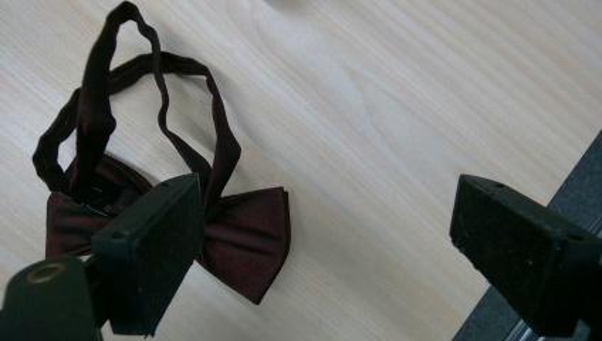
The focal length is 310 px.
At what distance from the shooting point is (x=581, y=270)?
0.06 metres

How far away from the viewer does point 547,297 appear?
63 mm

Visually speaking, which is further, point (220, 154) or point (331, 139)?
point (331, 139)

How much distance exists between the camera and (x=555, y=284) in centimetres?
6.1

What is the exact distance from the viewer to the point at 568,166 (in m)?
0.19

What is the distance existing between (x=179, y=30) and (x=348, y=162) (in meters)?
0.12

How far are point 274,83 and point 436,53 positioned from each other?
0.10 meters

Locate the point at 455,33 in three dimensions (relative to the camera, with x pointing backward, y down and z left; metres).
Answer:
(-0.189, -0.084, -0.095)

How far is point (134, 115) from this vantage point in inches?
6.82

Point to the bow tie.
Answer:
(242,235)

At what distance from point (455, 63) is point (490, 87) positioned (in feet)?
0.09

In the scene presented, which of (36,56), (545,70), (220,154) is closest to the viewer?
(220,154)

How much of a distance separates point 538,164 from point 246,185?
179mm

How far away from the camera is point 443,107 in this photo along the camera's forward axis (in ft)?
0.61

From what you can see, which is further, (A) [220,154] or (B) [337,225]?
(B) [337,225]

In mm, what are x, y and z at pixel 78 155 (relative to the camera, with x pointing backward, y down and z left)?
(-135, -6, 98)

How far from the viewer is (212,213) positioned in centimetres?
15.8

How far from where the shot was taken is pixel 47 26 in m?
0.17
